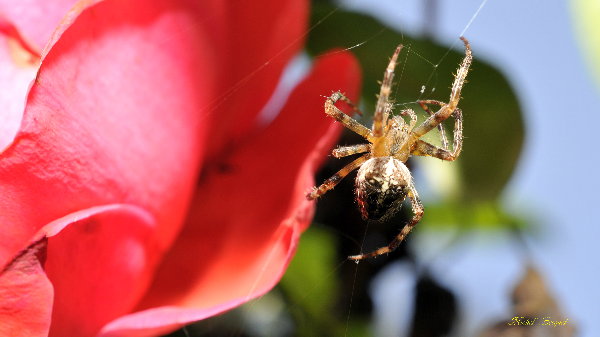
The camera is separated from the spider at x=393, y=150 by 6.8 centimeters.
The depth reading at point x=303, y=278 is 6.8 centimeters.
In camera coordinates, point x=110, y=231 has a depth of 4.3 centimeters.
